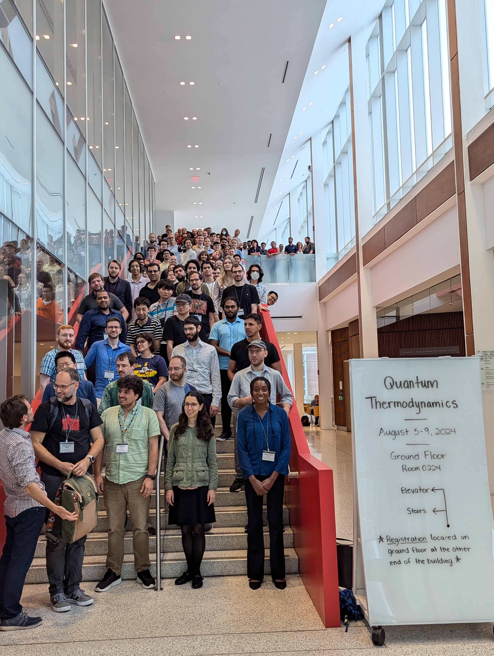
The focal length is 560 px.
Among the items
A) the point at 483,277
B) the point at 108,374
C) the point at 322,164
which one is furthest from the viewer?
the point at 322,164

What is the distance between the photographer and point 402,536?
358 centimetres

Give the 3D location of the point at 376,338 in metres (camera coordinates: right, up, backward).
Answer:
(3.12, -0.24, -13.51)

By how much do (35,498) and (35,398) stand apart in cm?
151

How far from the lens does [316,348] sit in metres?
32.0

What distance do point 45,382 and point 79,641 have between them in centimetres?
227

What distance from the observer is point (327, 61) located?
590 inches

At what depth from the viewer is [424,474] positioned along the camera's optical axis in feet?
12.1

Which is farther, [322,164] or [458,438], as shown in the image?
[322,164]

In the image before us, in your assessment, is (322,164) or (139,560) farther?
(322,164)

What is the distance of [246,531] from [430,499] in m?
1.93

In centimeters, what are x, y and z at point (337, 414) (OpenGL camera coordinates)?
(309, -295, -1914)

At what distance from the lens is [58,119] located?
26.0 ft

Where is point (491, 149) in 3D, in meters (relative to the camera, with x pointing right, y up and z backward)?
(3.12, 2.28, -7.17)

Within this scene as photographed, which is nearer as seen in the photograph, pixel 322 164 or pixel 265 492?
pixel 265 492

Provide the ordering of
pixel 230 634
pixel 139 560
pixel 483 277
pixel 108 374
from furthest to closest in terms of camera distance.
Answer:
1. pixel 483 277
2. pixel 108 374
3. pixel 139 560
4. pixel 230 634

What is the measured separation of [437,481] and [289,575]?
167cm

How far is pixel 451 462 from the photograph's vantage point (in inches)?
146

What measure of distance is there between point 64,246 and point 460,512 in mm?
6318

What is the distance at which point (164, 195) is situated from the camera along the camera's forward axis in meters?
24.2

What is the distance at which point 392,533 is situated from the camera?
3.59 m

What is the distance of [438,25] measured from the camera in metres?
11.0

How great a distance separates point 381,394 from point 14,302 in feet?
13.1
